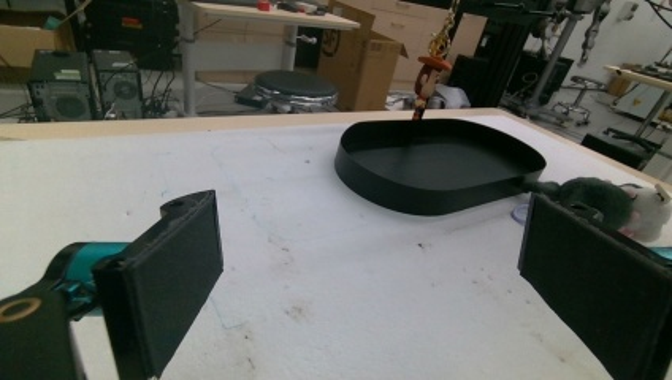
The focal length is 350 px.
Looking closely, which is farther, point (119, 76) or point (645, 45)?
point (645, 45)

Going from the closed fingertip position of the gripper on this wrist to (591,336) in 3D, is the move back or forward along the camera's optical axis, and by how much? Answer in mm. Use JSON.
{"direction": "back", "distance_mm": 46}

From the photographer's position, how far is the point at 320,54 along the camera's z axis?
8.807 feet

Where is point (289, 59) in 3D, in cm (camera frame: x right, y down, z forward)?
(-28.6, -79.3, 208.2)

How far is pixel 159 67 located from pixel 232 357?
9.123 ft

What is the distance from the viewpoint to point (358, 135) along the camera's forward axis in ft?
1.38

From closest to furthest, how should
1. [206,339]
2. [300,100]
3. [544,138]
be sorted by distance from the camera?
[206,339] → [544,138] → [300,100]

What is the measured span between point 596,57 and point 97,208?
4671mm

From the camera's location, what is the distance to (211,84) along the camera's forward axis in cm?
243.8

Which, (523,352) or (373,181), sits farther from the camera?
(373,181)

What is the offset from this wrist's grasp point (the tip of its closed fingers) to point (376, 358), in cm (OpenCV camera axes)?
(1.4, 9.0, 8.4)

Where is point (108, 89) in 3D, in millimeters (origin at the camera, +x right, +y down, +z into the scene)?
(-957, -423, 1434)

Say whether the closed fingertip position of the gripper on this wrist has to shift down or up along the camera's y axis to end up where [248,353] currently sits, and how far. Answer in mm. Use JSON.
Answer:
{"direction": "down", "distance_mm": 82}

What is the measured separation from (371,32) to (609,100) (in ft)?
9.83

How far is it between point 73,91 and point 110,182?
1.23 meters

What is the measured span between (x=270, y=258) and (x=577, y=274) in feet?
0.67

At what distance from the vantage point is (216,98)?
2.27 metres

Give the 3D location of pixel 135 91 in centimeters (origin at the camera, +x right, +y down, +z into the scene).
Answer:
(-87.5, -43.2, 148.9)

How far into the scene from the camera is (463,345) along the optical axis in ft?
0.71

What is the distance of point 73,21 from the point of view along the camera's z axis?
87.03 inches

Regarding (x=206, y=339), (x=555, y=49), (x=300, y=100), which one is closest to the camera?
(x=206, y=339)

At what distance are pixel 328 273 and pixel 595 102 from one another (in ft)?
15.03

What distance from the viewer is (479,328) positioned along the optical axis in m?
0.23

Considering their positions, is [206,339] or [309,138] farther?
[309,138]

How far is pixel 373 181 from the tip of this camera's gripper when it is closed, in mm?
214

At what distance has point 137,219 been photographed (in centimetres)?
25.6

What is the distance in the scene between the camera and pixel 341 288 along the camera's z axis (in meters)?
0.24
